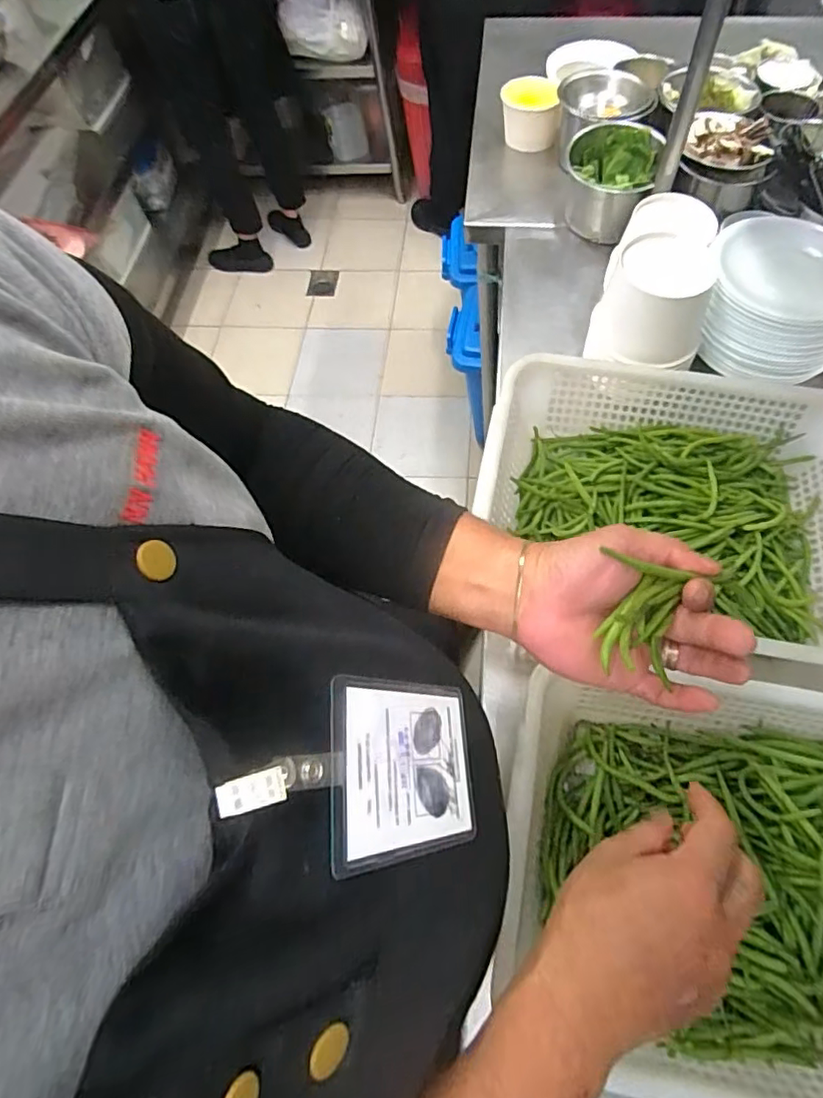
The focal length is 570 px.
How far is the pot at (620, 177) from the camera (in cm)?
89.4
